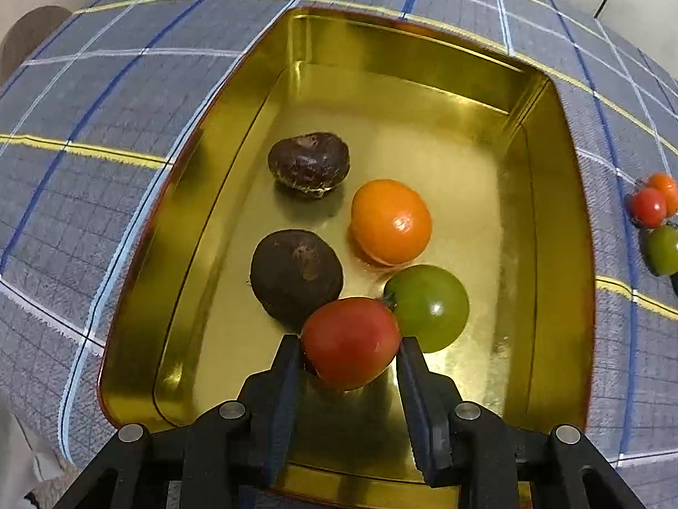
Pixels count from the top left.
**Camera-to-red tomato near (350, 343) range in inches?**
4.0 inches.

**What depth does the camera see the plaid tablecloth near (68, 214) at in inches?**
6.3 inches.

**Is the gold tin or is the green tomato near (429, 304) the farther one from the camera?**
The gold tin.

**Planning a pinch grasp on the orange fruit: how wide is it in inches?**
1.4 inches.

